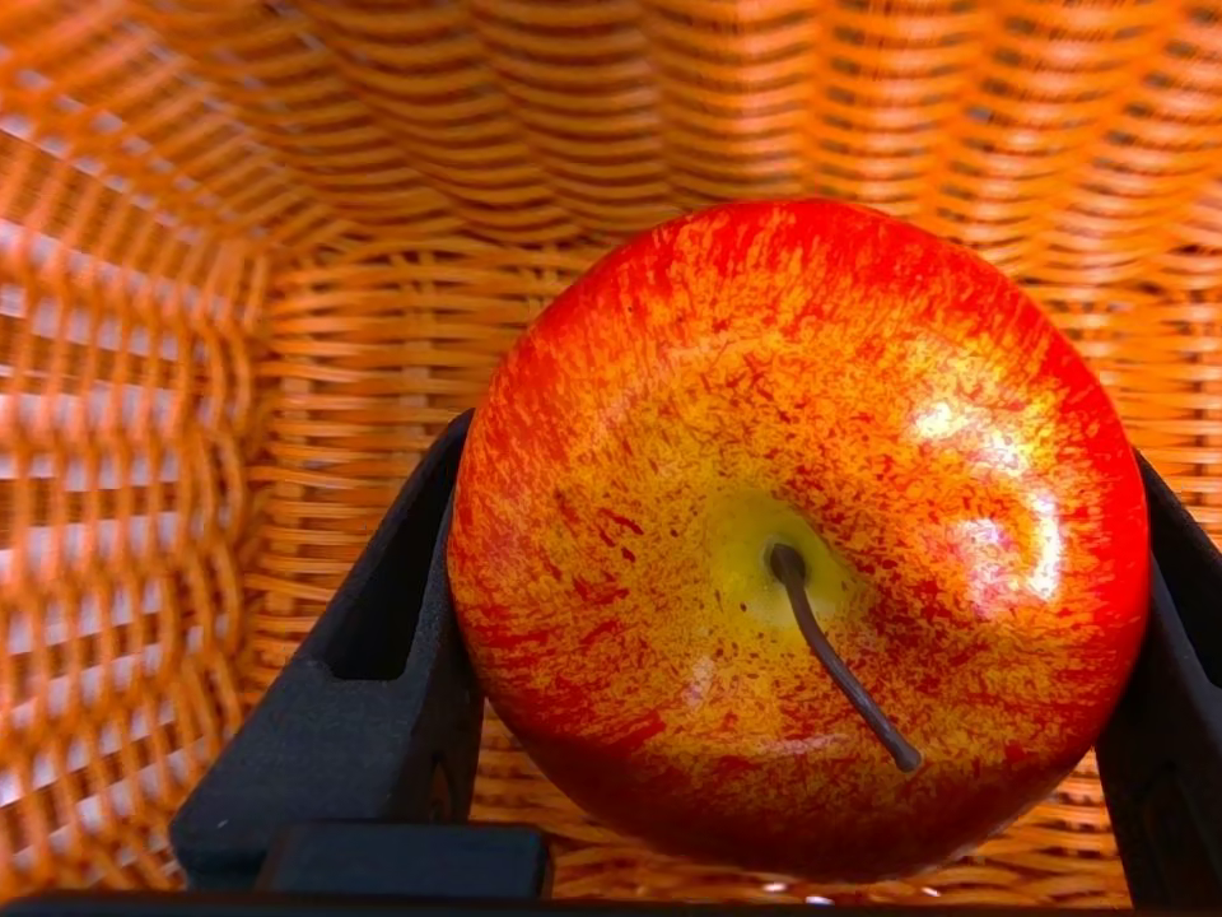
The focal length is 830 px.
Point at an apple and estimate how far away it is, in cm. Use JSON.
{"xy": [797, 443], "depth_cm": 7.2}
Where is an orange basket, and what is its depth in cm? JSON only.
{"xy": [242, 205], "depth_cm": 15.7}
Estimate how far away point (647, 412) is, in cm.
7.3
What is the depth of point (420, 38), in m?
0.118
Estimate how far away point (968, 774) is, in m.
0.077
